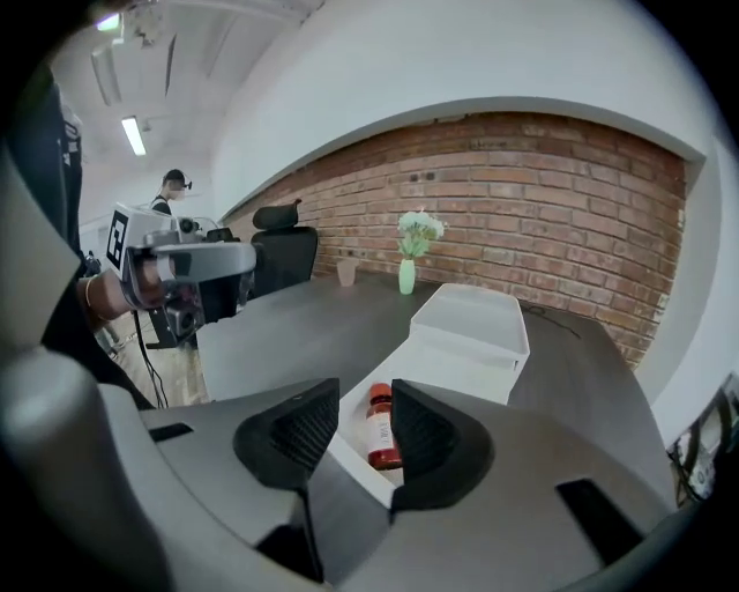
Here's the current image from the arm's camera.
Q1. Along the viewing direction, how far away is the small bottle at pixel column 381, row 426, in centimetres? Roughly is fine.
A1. 17 cm

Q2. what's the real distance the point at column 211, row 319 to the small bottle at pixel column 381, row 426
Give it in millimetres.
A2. 237 mm

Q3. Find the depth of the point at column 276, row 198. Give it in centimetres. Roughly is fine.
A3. 137 cm

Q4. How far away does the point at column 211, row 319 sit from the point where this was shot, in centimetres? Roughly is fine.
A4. 17 cm

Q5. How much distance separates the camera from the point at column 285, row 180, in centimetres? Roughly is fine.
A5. 121 cm

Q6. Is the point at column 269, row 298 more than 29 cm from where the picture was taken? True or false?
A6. true

